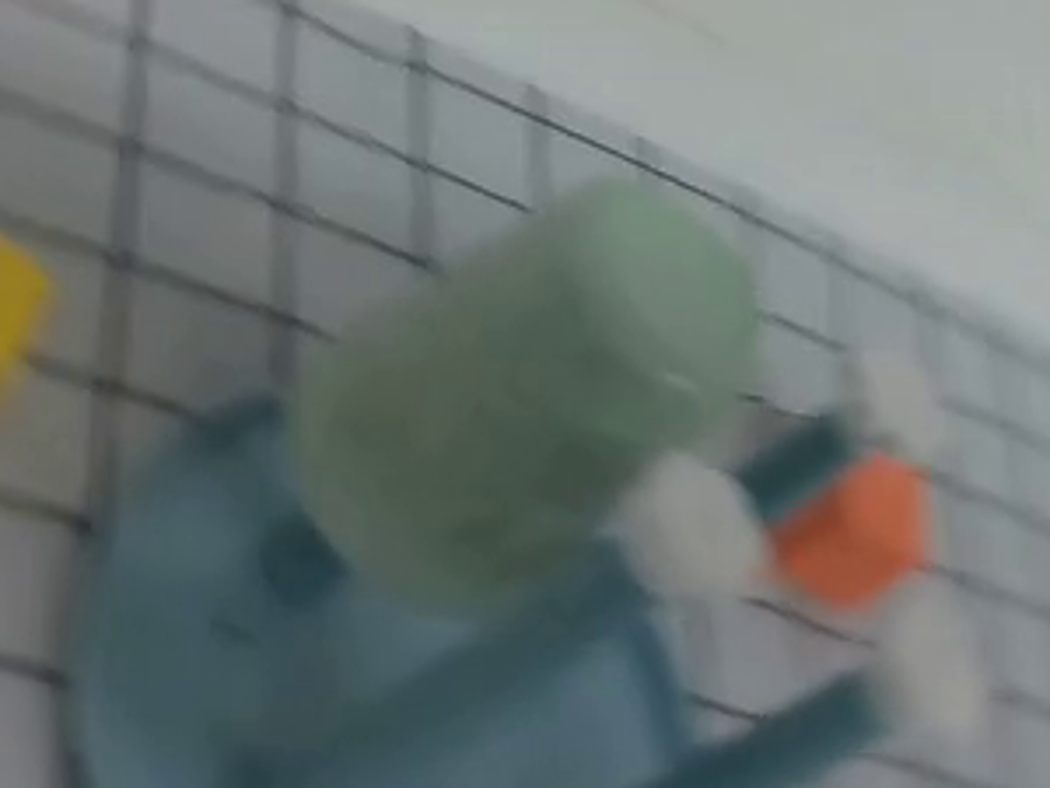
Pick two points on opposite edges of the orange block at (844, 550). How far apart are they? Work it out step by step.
Actual size ≈ 6.1 cm
Edges: (795, 588), (926, 488)
Apparent size = √((926 − 795)² + (588 − 488)²) = 165 px
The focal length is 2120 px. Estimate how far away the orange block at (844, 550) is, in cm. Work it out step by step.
Distance from the camera = focal length × actual size ÷ apparent size = 2120 × 6.1 ÷ 165 = 78.4 cm
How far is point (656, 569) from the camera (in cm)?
44.6
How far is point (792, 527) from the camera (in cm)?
73.1
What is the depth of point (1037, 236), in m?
0.875
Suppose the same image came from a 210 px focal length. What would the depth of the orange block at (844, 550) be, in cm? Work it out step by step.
Distance from the camera = focal length × actual size ÷ apparent size = 210 × 6.1 ÷ 165 = 7.8 cm
